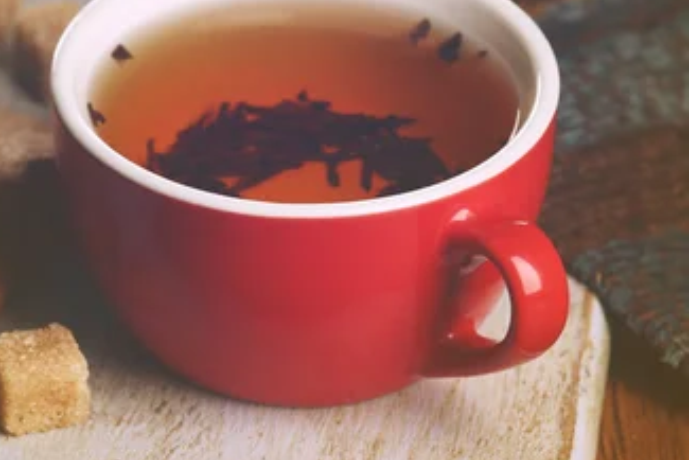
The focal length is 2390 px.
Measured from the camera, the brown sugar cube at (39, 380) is seventeen inches away.
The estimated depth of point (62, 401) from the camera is seventeen inches.
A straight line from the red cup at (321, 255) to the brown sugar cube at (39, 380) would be two inches long.
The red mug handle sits seventeen inches from the camera.
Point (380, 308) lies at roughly seventeen inches from the camera.
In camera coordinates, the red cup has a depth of sixteen inches.
